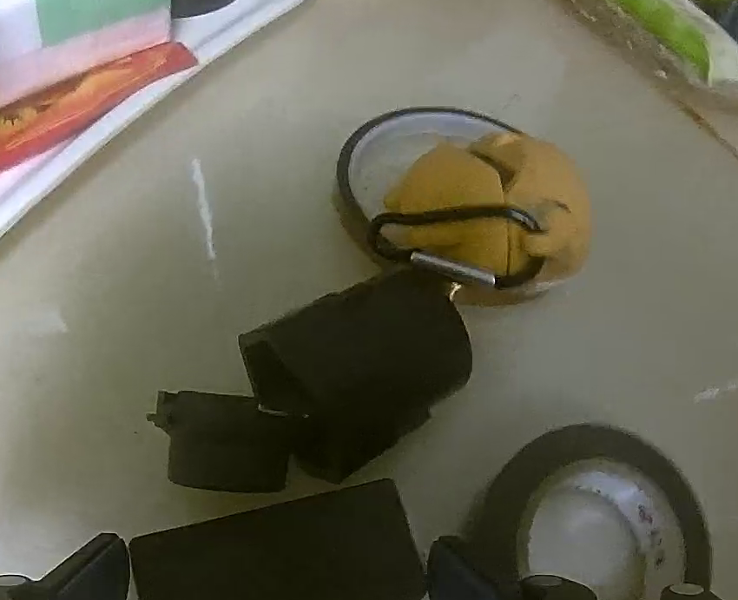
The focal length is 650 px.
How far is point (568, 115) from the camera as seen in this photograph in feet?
0.911

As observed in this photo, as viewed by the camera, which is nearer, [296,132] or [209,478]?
[209,478]

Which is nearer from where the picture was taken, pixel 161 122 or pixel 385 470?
pixel 385 470

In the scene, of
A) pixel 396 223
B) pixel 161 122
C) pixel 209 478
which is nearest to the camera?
pixel 209 478

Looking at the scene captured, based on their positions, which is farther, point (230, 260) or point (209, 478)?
point (230, 260)

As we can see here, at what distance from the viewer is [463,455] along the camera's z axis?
18.2 cm

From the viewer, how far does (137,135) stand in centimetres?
23.2

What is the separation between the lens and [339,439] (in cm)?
14.5

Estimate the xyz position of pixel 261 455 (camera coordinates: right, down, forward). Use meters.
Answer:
(-0.024, 0.035, 0.142)

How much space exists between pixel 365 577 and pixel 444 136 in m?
0.169

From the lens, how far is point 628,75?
30.8cm

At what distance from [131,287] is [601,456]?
5.91 inches

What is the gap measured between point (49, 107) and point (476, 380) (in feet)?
0.605

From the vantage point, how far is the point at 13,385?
171 mm

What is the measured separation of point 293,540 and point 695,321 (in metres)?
0.172

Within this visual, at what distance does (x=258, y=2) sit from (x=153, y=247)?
5.39 inches

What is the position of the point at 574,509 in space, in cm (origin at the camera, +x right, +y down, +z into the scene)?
(6.3, 6.0, 17.9)

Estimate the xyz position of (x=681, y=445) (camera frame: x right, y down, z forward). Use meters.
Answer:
(0.107, 0.044, 0.196)

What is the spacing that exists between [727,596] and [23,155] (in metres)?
0.284

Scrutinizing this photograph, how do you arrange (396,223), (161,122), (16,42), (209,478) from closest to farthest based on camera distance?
(209,478), (396,223), (16,42), (161,122)

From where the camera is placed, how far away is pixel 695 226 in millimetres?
254

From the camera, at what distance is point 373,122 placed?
236mm

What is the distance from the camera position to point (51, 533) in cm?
15.0
